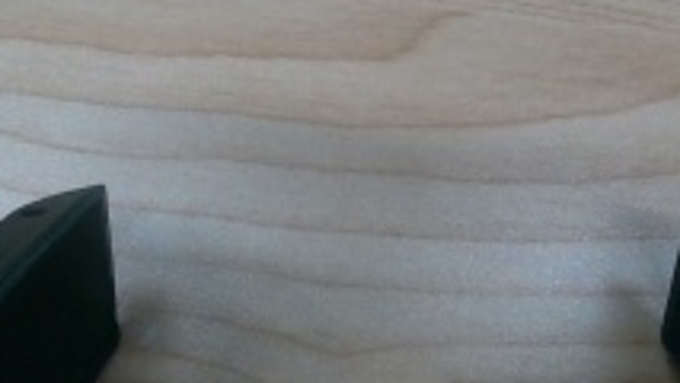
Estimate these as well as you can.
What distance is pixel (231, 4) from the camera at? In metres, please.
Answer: 0.141 metres
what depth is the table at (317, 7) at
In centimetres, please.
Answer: 14.1 centimetres
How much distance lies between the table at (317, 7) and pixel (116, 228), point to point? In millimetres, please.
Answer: 59 millimetres
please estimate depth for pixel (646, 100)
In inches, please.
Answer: 5.2 inches
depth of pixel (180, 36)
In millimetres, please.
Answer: 138 millimetres
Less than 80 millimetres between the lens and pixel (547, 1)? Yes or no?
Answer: no
